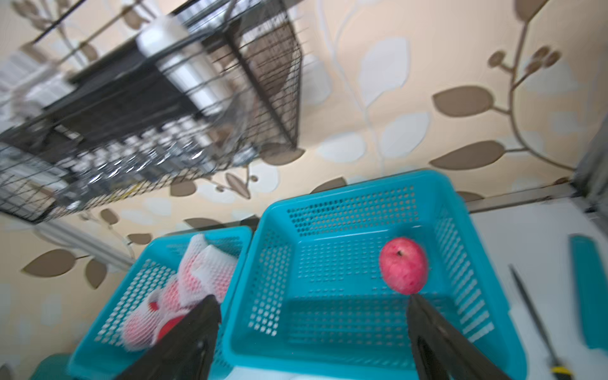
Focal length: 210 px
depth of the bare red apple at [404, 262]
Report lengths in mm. Approx. 306 mm
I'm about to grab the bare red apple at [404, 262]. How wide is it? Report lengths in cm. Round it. Approx. 7 cm
